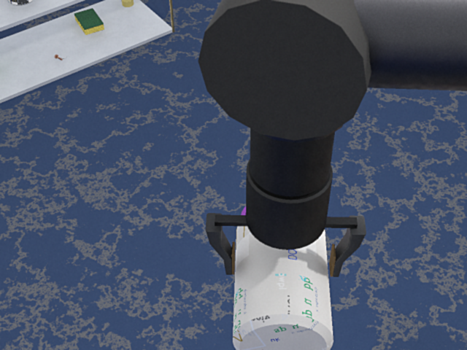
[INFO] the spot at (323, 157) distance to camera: 52 centimeters.
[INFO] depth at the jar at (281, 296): 61 centimeters.
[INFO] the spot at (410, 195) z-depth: 195 centimeters.
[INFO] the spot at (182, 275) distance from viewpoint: 178 centimeters.
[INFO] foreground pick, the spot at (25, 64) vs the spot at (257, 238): The spot at (257, 238).
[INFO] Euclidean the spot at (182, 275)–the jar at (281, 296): 119 centimeters.
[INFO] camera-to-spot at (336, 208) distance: 192 centimeters.
